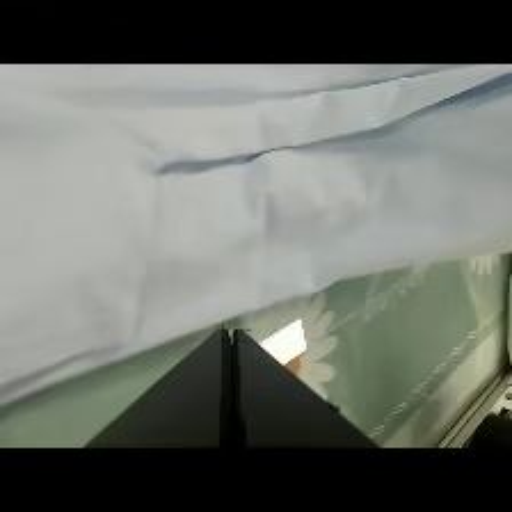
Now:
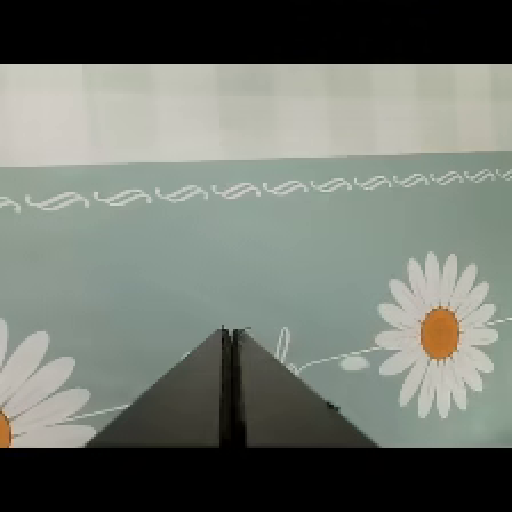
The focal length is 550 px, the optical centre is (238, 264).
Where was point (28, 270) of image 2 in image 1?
out of view
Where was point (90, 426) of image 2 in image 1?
out of view
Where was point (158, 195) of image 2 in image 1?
out of view
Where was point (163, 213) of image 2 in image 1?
out of view
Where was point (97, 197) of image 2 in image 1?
out of view
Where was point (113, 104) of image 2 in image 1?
out of view
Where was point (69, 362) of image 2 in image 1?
out of view
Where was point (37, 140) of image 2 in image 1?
out of view
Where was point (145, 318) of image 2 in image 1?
out of view
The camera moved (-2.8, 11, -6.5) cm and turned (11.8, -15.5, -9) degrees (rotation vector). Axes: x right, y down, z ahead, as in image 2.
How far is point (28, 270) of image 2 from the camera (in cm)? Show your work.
Same point in image 1: out of view, so can't triangulate
Depth ≈ 28.3 cm
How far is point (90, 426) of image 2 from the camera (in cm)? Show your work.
Same point in image 1: out of view, so can't triangulate
Depth ≈ 29.6 cm
